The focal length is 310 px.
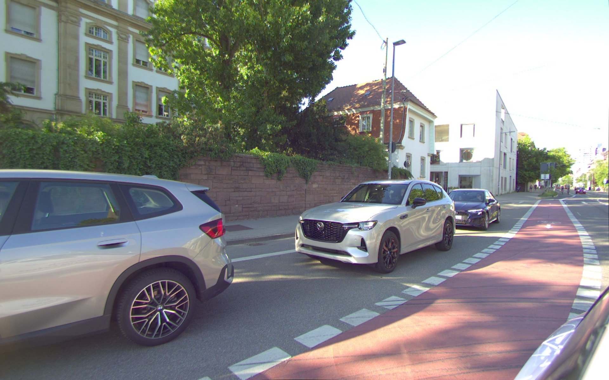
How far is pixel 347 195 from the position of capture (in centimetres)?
734

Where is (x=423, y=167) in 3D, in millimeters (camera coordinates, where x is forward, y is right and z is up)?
(30807, 12024, 1780)

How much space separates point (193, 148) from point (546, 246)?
1035 cm

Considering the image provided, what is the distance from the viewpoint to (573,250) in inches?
293

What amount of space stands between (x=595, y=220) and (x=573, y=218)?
0.73 meters

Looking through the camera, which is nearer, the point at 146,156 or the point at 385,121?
the point at 146,156

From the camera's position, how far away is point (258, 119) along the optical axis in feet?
49.3

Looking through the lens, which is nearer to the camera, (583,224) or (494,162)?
(583,224)

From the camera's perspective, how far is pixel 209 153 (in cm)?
1069

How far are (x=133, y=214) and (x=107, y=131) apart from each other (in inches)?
295

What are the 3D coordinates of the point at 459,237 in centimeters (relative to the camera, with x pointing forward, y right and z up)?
(928, 469, -145)

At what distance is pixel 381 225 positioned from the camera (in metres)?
5.33

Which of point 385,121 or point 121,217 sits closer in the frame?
point 121,217

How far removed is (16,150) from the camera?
25.1 feet

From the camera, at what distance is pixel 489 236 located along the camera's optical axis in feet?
31.0

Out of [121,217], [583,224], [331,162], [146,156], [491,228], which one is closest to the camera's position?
[121,217]

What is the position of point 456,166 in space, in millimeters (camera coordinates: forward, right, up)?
(43983, 21804, 2667)

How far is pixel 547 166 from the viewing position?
60.8 meters

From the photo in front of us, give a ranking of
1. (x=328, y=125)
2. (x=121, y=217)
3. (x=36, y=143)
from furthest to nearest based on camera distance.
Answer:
(x=328, y=125) > (x=36, y=143) > (x=121, y=217)

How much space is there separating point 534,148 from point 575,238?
2749 inches

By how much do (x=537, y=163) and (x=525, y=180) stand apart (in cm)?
423

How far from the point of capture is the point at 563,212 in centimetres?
1733

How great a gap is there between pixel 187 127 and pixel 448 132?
4279 centimetres
